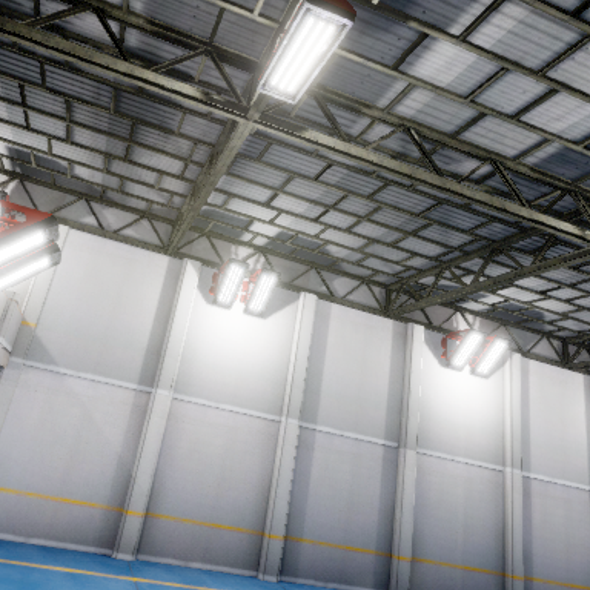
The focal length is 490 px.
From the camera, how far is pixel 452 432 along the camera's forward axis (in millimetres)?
17224

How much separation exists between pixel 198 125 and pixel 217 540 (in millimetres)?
10632

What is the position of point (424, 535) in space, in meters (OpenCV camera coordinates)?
(3.72, 7.12, 15.99)

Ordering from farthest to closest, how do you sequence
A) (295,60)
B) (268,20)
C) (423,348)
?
1. (423,348)
2. (268,20)
3. (295,60)

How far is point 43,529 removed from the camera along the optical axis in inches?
462

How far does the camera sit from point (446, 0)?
670 centimetres

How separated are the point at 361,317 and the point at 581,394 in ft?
30.2

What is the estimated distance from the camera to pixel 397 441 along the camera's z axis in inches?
642

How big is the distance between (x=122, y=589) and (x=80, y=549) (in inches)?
104

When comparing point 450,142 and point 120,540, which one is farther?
point 120,540

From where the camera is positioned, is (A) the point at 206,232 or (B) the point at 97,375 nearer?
(B) the point at 97,375

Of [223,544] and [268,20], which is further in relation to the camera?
[223,544]

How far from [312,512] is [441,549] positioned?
436 cm

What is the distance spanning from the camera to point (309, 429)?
1518 centimetres

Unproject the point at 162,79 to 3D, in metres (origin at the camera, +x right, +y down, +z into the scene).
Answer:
(-2.09, -3.38, 7.23)

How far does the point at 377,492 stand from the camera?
15.6 m

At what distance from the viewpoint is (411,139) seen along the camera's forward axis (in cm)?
913

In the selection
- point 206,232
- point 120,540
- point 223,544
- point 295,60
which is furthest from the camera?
point 206,232

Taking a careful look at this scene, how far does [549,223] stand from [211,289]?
29.1 feet

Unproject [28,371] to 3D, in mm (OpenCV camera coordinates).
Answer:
(-7012, 1981, 12233)

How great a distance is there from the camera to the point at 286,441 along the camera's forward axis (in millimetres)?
14546

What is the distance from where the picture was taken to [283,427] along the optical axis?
1464 centimetres

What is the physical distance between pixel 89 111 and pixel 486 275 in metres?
11.9
